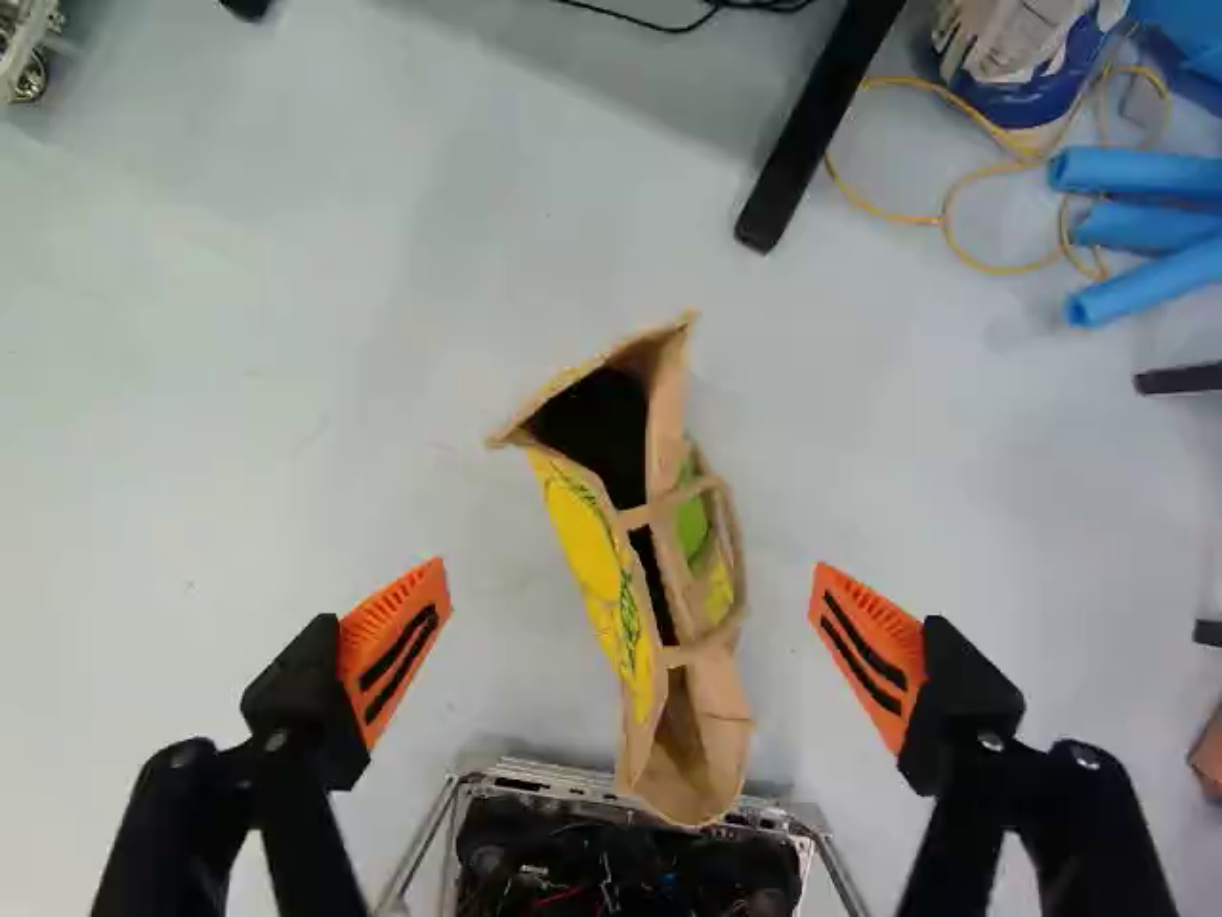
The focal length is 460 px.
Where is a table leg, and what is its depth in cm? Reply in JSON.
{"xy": [821, 123], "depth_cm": 60.5}
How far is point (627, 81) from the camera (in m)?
0.648
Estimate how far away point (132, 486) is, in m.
0.682
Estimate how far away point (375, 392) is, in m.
0.675
